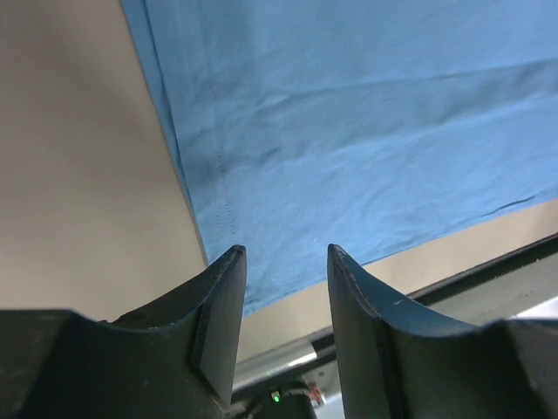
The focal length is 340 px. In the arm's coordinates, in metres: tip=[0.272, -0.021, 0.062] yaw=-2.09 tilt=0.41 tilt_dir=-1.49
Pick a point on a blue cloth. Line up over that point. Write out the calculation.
Blue cloth: pixel (380, 127)
Where the gripper would land: (255, 192)
Error right in the picture ≈ 0.074 m
Error up in the picture ≈ 0.027 m
Picture right, in the arm's axes = (cos(yaw), sin(yaw)) = (cos(-2.09), sin(-2.09)) = (-0.496, -0.868)
Picture up, in the arm's axes = (-sin(yaw), cos(yaw)) = (0.868, -0.496)
Move = error right × picture right + error up × picture up = 0.074 × (-0.496, -0.868) + 0.027 × (0.868, -0.496) = (-0.013, -0.078) m
Target = tip + move = (0.272, -0.021) + (-0.013, -0.078) = (0.259, -0.099) m
Length of the move = √((-0.013)² + (-0.078)²) = 0.079 m
Already lined up (within 0.02 m)? 0.079 ≥ 0.02, so no
